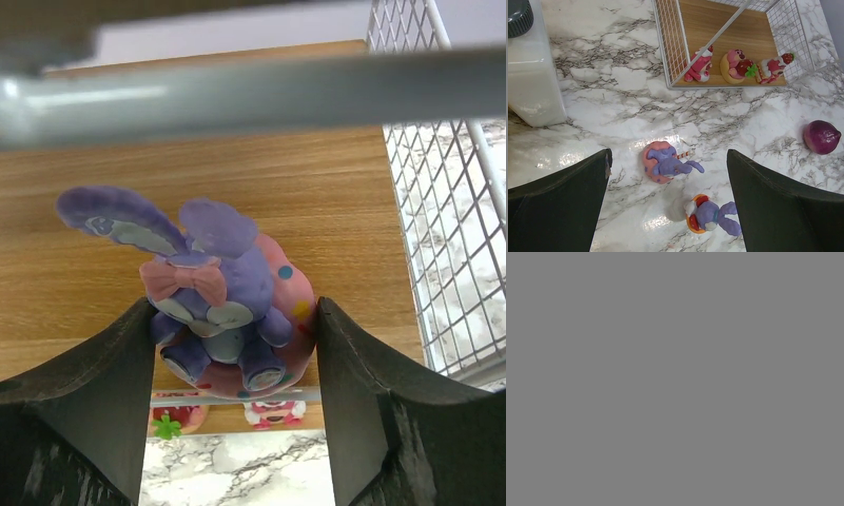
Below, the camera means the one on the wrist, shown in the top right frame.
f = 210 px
Query: How far must the fingertips go to be at the white container seen at [534, 73]? (Unit: centimeters) Just the number.
Result: 11.1
